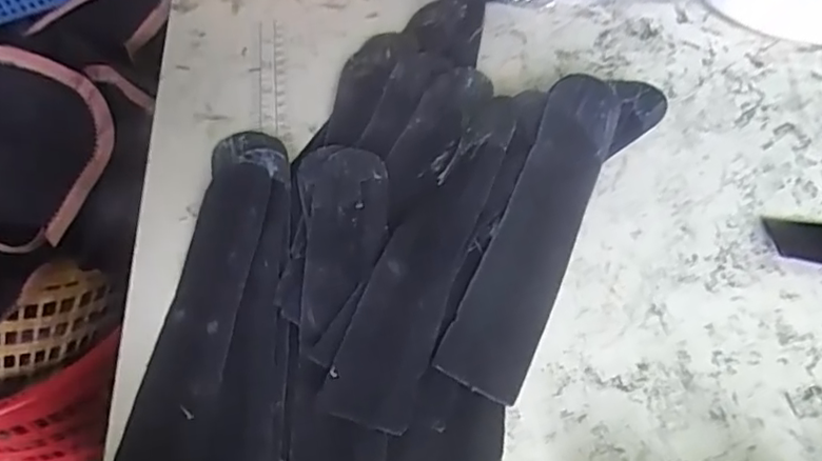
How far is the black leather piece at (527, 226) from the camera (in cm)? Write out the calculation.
Opposite edges: (602, 80), (469, 388)
True span ≈ 15.5 cm
Span in pixels = √((602 − 469)² + (388 − 80)²) = 335 px
Focal length ≈ 660 px
Depth = focal length × true span ÷ span in pixels = 660 × 15.5 ÷ 335 = 30.5 cm
